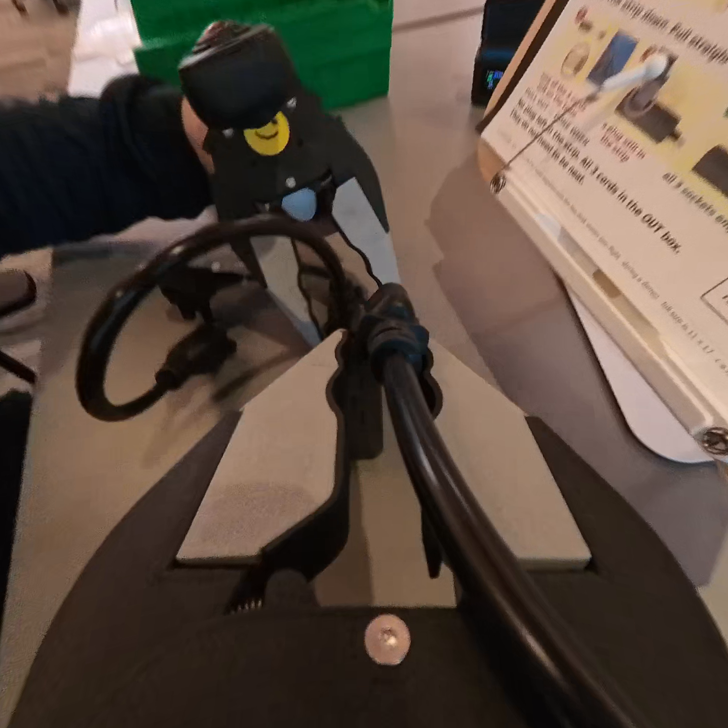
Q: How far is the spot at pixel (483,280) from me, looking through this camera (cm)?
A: It's 33 centimetres away.
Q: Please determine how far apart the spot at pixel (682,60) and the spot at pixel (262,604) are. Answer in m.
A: Looks like 0.27 metres.
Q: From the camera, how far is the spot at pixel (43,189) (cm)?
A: 32 centimetres.
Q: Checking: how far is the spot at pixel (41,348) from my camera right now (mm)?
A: The spot at pixel (41,348) sits about 343 millimetres away.
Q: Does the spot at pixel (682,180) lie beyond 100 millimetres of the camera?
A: yes
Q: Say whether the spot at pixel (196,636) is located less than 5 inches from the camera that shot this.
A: yes
